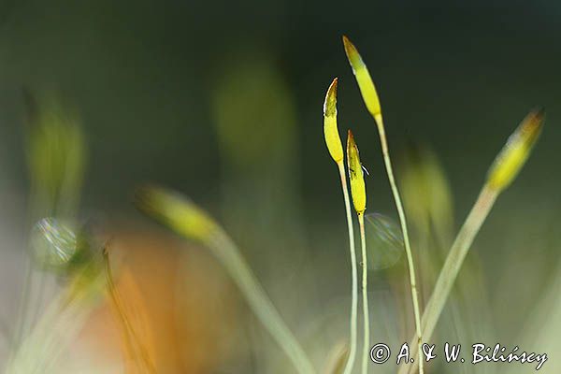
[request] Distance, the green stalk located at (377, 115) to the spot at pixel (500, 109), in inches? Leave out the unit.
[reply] 0.2
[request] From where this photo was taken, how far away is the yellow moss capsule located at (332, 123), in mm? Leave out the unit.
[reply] 40
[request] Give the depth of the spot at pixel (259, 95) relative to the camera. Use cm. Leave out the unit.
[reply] 4.3
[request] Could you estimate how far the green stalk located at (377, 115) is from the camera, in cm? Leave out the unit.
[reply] 4.1
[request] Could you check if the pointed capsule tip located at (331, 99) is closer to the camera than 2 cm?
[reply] no
